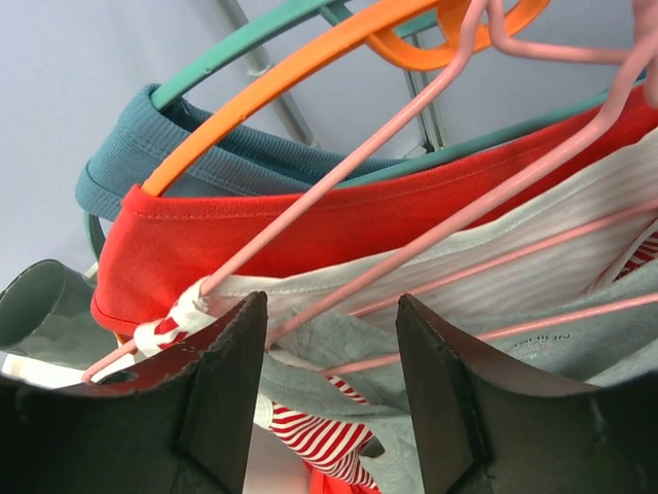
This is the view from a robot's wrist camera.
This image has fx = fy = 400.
Q: Camera distance of point <498, 451>, in cm? Number only.
A: 6.0
Q: Compared with point <312, 222>, is point <342, 343> farther from the camera? Reply YES or NO.
A: YES
Q: Along the camera's optical axis, how much farther is point <2, 110> than point <497, 353>, in cm? Number only.
A: 29.2
Q: Please verify whether the lens is less than 12 cm from point <446, 179>. Reply YES or NO.
A: NO
Q: So how far away from us is point <637, 200> in this picture, in cm? Number only.
A: 17.6
